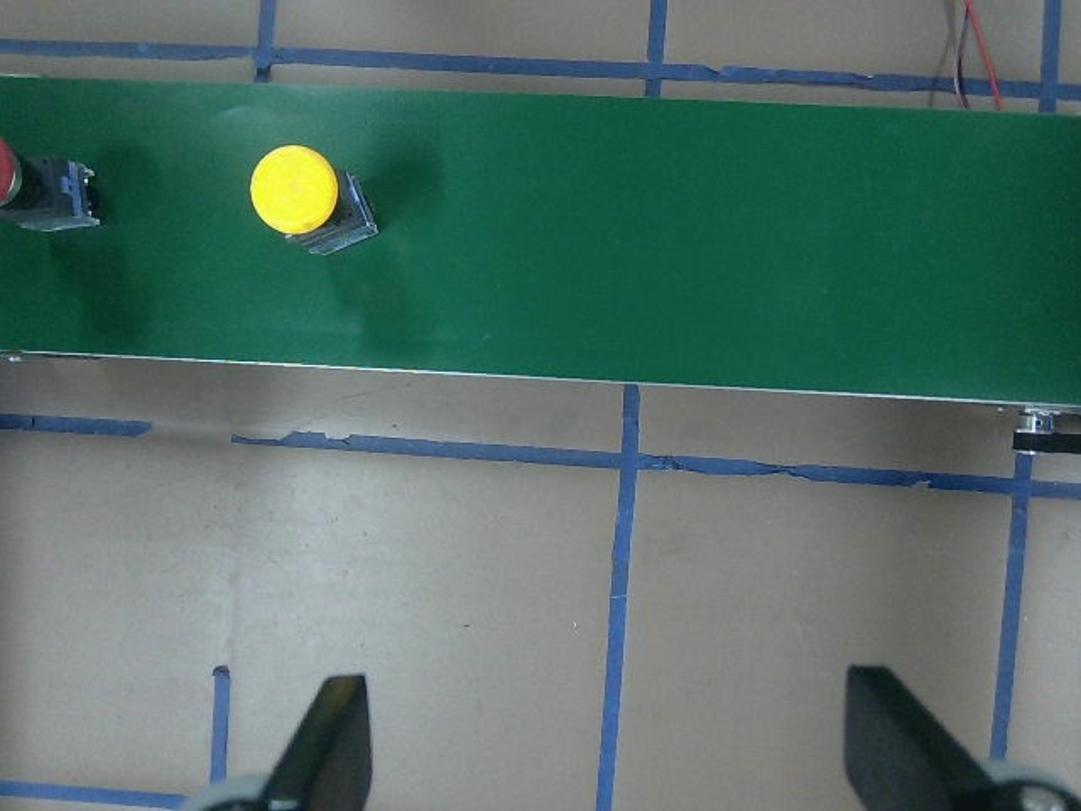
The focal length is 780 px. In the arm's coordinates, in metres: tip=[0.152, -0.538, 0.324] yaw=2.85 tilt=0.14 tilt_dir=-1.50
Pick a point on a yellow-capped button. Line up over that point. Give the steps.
Yellow-capped button: at (293, 185)
Going straight down, the gripper lands at: (593, 521)
Gap right in the image ≈ -0.133 m
Gap up in the image ≈ 0.167 m
Image right, in the arm's axes = (cos(yaw), sin(yaw)) = (cos(2.85), sin(2.85)) = (-0.958, 0.287)
Image up, in the arm's axes = (-sin(yaw), cos(yaw)) = (-0.287, -0.958)
Move = gap right × image right + gap up × image up = -0.133 × (-0.958, 0.287) + 0.167 × (-0.287, -0.958) = (0.079, -0.198) m
Target = tip + move = (0.152, -0.538) + (0.079, -0.198) = (0.231, -0.736) m
Distance to move = √(0.079² + (-0.198)²) = 0.213 m
Lined up to begin with (within 0.02 m)? 0.213 ≥ 0.02, so no
